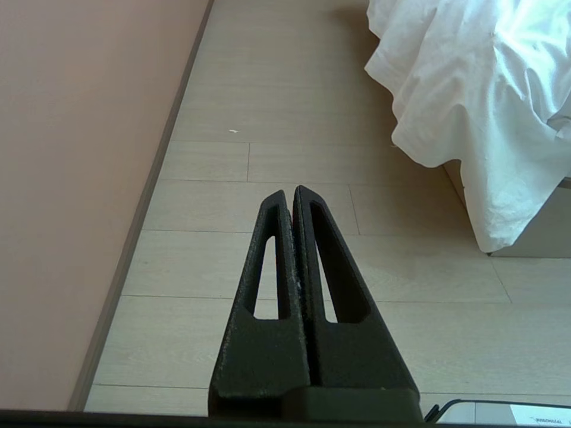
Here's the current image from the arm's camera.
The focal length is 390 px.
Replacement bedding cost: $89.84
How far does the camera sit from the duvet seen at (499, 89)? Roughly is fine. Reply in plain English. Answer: Roughly 55 cm.
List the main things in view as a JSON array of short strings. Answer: ["black gripper", "floor", "wall", "baseboard", "white fabric"]
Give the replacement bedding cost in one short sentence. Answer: The replacement bedding cost is $89.84.
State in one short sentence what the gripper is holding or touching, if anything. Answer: The gripper is closed and isn't holding anything.
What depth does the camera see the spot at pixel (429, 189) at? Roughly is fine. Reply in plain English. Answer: It's roughly 116 cm from the lens.
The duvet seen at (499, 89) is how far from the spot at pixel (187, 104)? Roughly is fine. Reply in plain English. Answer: The distance is about 112 cm.
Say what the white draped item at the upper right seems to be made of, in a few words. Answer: Soft woven fabric
